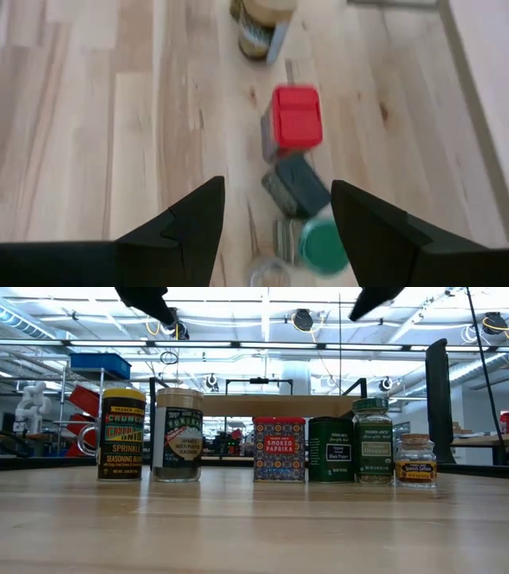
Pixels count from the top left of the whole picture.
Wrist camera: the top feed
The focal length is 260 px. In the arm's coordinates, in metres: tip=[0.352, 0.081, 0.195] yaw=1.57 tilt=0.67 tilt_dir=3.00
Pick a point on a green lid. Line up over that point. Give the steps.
Green lid: at (324, 245)
Where the gripper would land: (246, 214)
Gap right in the image ≈ 0.055 m
Gap up in the image ≈ -0.029 m
Image right, in the arm's axes = (cos(yaw), sin(yaw)) = (cos(1.57), sin(1.57)) = (0.001, 1.000)
Image up, in the arm's axes = (-sin(yaw), cos(yaw)) = (-1.000, 0.001)
Move = gap right × image right + gap up × image up = 0.055 × (0.001, 1.000) + (-0.029) × (-1.000, 0.001) = (0.029, 0.055) m
Goal = tip + move = (0.352, 0.081) + (0.029, 0.055) = (0.381, 0.136) m
Distance to move = √(0.029² + 0.055²) = 0.062 m
Lined up to begin with (within 0.02 m)? 0.062 ≥ 0.02, so no
